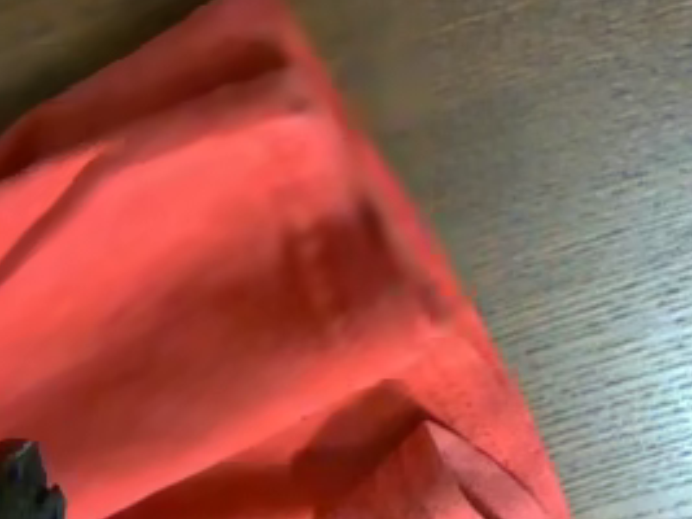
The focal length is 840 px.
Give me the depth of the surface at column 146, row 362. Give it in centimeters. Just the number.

18.0

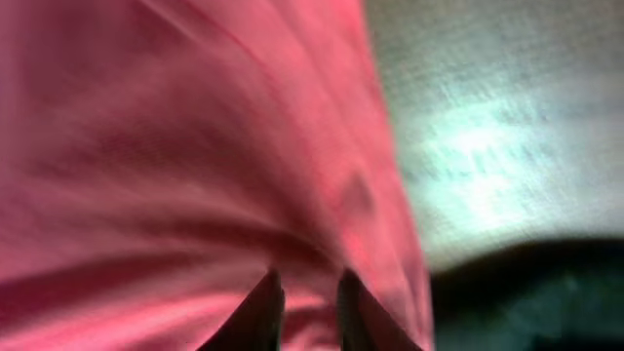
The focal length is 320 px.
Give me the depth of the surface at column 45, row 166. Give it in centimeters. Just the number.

7.3

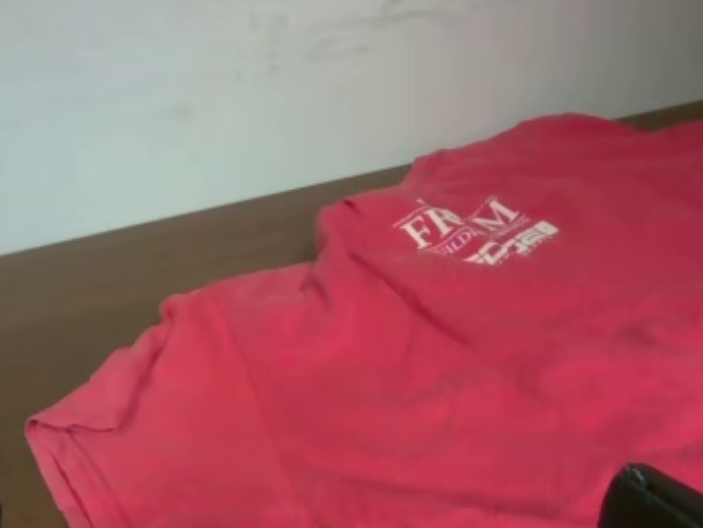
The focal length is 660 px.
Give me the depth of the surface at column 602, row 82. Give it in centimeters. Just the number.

62.2

